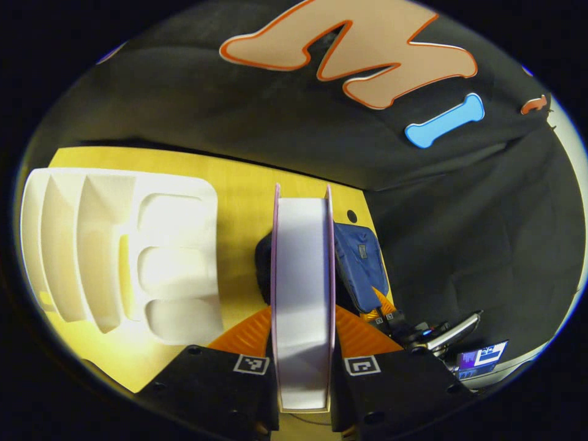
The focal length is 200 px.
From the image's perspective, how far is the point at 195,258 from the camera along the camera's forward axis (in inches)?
8.09

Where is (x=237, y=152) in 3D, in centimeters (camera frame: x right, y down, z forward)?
(-14.1, -19.0, 44.1)

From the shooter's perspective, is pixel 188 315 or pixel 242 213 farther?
pixel 242 213

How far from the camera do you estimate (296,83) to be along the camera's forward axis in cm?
23.6

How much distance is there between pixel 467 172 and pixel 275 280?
3.075ft

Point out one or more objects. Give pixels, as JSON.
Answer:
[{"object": "bookshelf", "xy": [116, 251]}]

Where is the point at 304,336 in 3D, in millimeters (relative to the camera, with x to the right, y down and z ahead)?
(5, 74, 92)

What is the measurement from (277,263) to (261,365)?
0.068 metres

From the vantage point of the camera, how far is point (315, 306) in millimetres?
102

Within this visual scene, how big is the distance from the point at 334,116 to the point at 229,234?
36.3 centimetres

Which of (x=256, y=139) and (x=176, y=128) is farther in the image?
(x=256, y=139)

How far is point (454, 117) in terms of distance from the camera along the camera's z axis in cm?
29.4

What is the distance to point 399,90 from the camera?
0.238 metres

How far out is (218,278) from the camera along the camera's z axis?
376mm

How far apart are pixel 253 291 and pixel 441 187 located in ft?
2.832

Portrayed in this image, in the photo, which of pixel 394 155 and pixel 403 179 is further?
pixel 403 179

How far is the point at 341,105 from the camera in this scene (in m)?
0.299

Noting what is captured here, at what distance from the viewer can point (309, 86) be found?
0.800 ft
